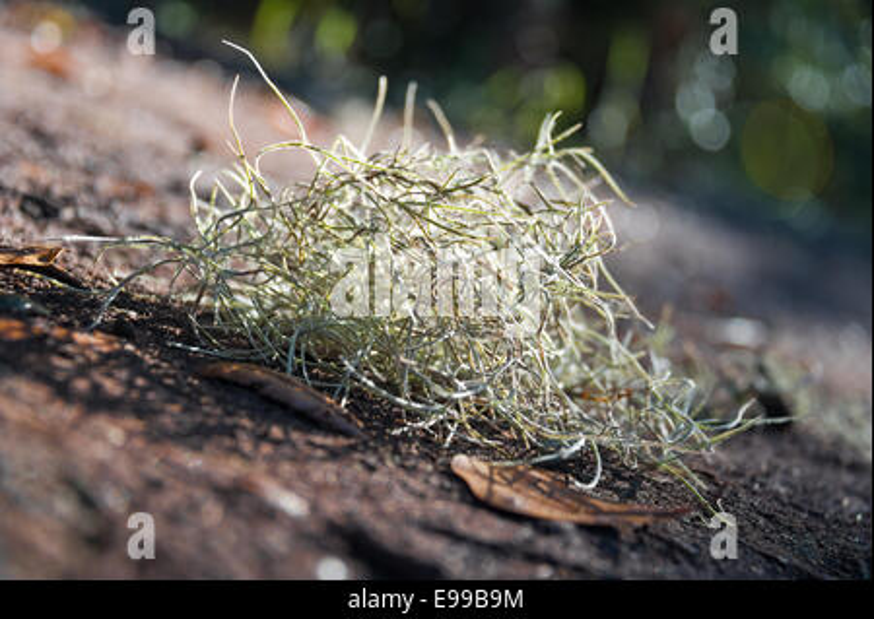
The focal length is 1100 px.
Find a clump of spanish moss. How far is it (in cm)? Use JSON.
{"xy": [443, 295], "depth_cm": 32.0}
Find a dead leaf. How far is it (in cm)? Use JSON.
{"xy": [550, 495], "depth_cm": 26.8}
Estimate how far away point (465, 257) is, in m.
0.319
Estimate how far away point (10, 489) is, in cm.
21.9
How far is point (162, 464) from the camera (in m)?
0.238
